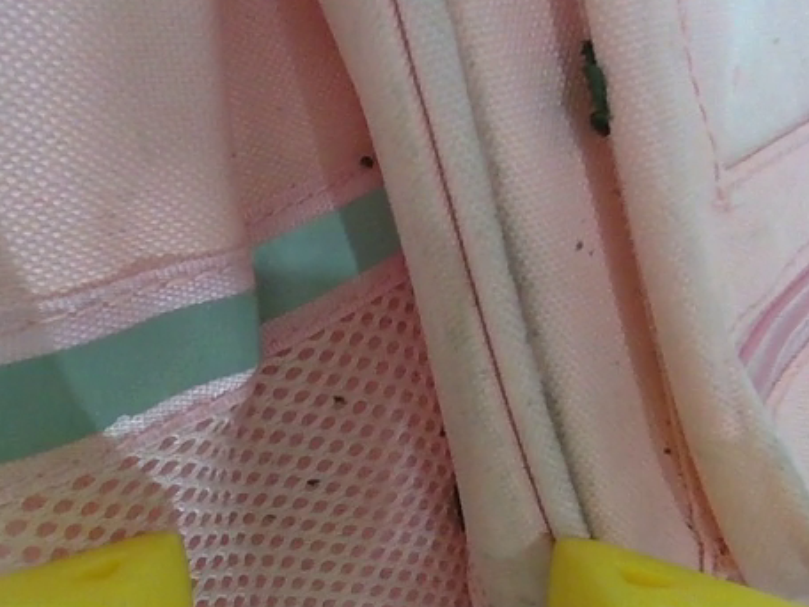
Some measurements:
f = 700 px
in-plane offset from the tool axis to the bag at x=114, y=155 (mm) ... left by 29, then up by 54
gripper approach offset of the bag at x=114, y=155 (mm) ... 9
